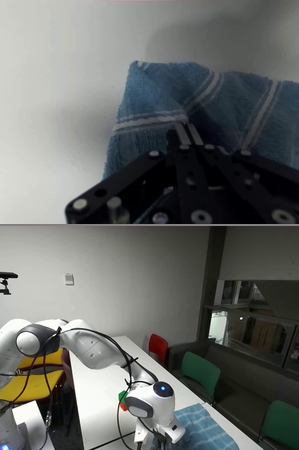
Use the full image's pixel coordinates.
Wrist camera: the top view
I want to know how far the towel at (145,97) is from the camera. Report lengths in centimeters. 17.1 cm
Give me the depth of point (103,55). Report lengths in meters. 0.187 m
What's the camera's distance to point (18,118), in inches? 7.7 in
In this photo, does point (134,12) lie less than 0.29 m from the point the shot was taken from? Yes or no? Yes
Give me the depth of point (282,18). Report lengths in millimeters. 200 mm
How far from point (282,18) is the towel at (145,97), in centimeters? 14.8 cm
